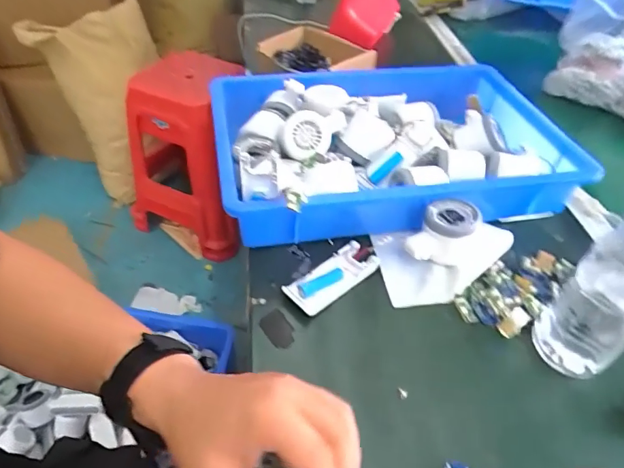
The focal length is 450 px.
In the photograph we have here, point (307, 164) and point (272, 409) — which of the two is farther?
point (307, 164)

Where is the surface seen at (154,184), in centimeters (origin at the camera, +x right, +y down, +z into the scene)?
(-46.9, -14.9, 133.4)

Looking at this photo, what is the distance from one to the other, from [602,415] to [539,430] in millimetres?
66

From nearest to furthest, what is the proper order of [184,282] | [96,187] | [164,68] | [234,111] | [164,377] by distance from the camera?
[164,377], [234,111], [164,68], [184,282], [96,187]

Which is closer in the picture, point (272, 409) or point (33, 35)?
point (272, 409)

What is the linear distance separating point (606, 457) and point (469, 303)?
0.543 feet

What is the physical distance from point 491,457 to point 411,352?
0.339 ft

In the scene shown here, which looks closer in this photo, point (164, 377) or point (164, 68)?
point (164, 377)

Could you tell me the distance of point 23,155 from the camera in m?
1.610

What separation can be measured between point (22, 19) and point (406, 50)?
43.58 inches

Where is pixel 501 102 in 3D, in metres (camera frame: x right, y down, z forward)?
(0.267, -0.186, 0.633)

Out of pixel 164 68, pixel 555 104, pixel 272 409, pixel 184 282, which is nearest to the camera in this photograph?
pixel 272 409

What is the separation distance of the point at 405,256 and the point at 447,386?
154mm

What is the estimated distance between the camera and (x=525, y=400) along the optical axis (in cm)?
39.4

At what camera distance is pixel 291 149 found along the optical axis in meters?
0.534

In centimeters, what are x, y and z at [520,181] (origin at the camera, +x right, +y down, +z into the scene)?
(22.7, -5.7, 48.7)

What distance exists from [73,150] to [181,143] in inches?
24.46

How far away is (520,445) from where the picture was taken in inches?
14.30

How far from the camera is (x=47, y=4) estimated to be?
1271mm

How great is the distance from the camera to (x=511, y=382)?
0.405 meters

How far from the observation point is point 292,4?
106.8 centimetres

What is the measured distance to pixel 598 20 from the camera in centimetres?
74.9

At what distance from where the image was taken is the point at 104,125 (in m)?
1.427
